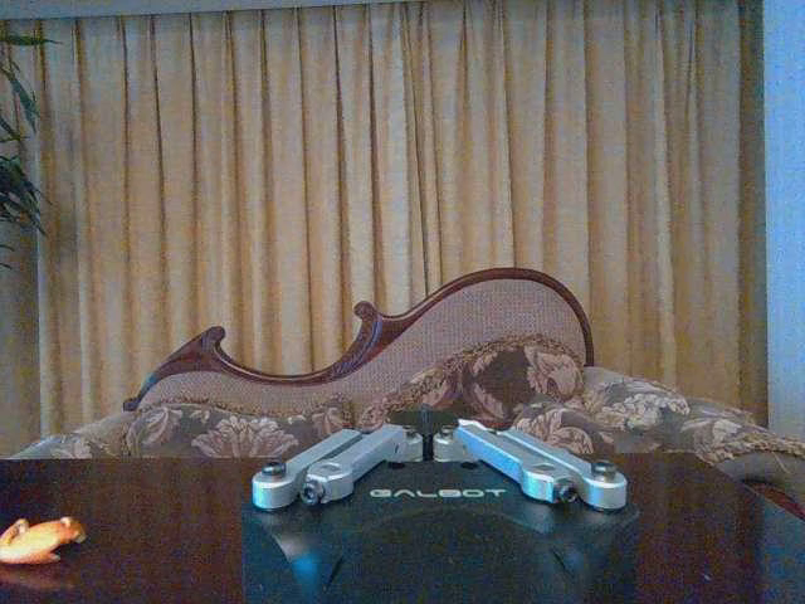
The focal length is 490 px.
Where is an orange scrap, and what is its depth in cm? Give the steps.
Pixel: (38, 540)
Endpoints: (42, 523), (43, 564)
Span in pixels = √((43 − 42)² + (564 − 523)²) = 41 px
True span ≈ 3.1 cm
Depth = focal length × true span ÷ span in pixels = 490 × 3.1 ÷ 41 = 37.0 cm
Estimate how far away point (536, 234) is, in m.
2.322
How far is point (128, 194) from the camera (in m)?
2.364
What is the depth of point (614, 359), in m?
2.316
